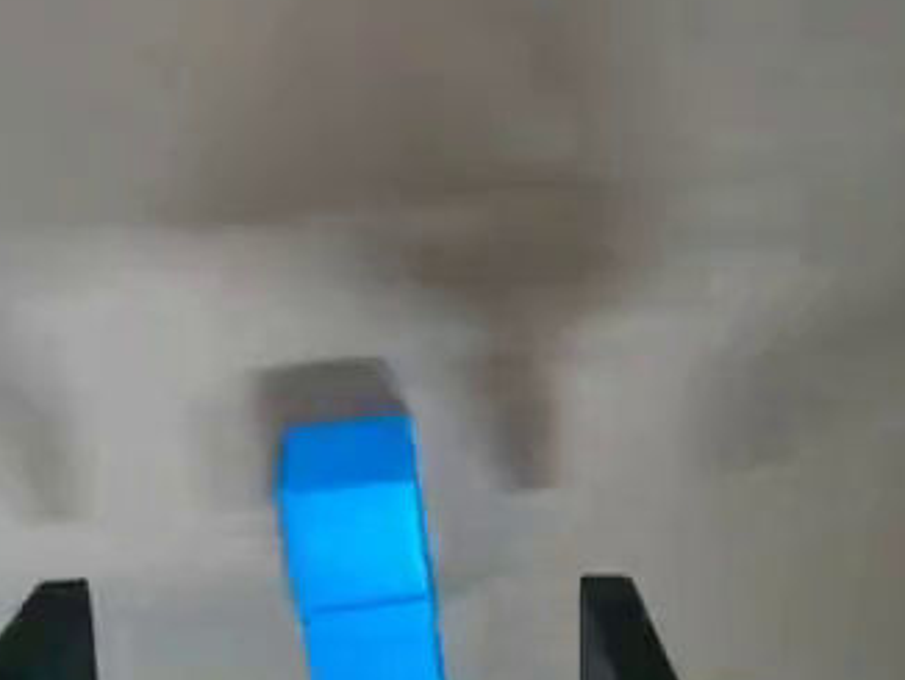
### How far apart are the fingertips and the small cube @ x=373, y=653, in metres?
~0.009 m

